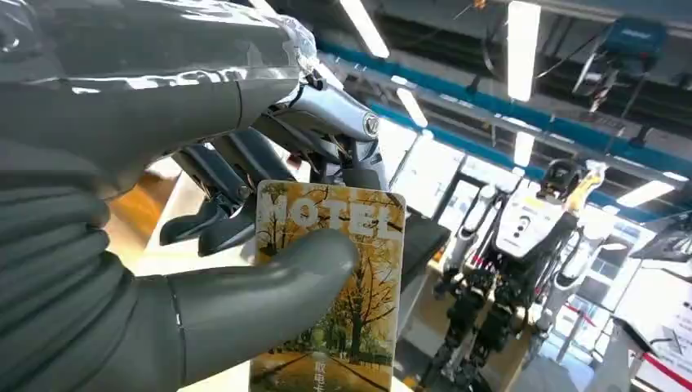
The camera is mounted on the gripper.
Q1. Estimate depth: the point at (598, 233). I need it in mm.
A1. Estimated at 1434 mm.

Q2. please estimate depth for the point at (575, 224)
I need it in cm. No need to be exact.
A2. Approximately 145 cm.

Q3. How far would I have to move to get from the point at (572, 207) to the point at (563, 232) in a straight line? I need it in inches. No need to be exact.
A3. approx 7 in

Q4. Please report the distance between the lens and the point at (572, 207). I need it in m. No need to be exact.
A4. The depth is 1.54 m.

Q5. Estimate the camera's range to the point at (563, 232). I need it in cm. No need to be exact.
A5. The point at (563, 232) sits about 144 cm away.

